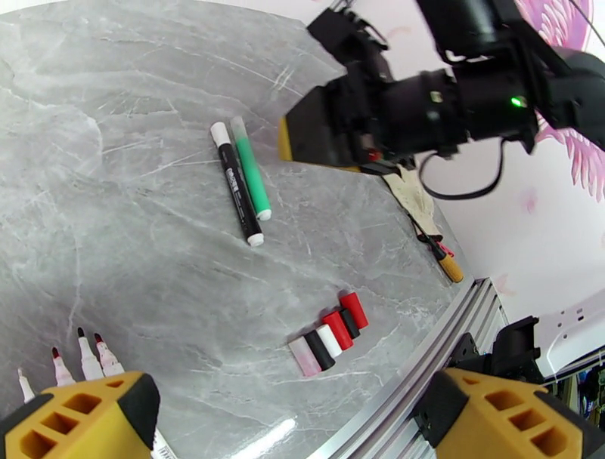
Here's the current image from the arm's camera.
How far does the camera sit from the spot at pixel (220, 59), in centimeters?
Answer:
40.2
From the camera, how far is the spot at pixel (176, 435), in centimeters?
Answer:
18.7
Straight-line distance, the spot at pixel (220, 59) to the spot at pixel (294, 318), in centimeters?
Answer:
37.1
